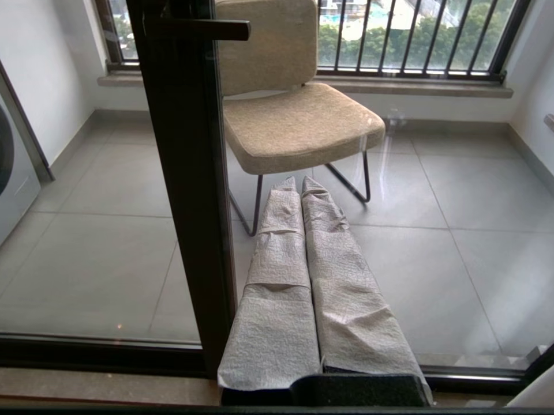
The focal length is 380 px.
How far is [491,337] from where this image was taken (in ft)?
4.247

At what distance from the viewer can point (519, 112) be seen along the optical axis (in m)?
2.111

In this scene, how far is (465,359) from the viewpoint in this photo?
1223 millimetres

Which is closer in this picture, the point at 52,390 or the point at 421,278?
the point at 52,390

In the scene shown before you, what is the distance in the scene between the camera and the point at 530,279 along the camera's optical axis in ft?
4.799

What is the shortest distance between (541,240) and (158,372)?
62.67 inches

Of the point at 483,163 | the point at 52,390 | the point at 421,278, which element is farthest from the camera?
the point at 483,163

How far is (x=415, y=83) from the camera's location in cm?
206.7

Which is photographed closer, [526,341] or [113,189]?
[526,341]

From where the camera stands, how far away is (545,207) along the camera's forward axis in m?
1.751

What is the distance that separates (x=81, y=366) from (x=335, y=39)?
6.060 ft

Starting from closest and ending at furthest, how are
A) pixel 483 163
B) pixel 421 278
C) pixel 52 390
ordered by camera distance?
pixel 52 390, pixel 421 278, pixel 483 163

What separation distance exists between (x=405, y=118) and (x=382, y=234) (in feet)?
2.808

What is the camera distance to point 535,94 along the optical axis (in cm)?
199.5

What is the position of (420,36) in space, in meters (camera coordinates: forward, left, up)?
(1.963, -0.729, 0.872)

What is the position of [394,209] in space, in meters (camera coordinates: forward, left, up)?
(1.722, -0.528, -0.015)

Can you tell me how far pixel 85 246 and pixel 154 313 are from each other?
0.463m

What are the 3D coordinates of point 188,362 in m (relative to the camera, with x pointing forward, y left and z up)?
(1.134, 0.270, -0.475)

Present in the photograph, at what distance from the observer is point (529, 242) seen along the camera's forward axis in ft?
5.240

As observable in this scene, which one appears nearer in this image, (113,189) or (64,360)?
(64,360)

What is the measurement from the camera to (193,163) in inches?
23.82

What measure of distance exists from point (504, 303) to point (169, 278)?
1243 millimetres

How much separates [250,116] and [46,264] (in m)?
1.003
